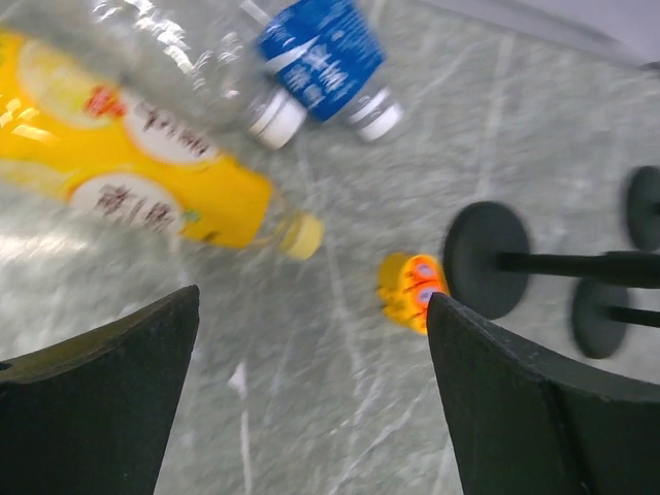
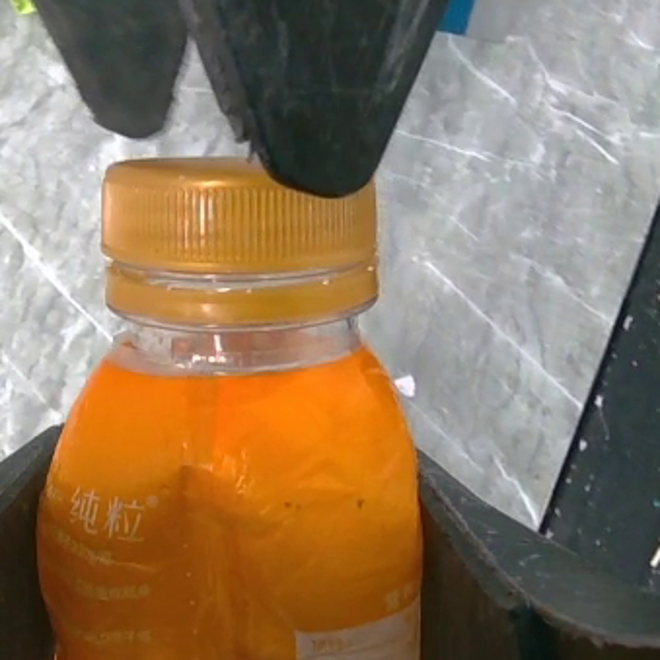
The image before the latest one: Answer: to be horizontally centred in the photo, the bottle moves right.
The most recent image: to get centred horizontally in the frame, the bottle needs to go right.
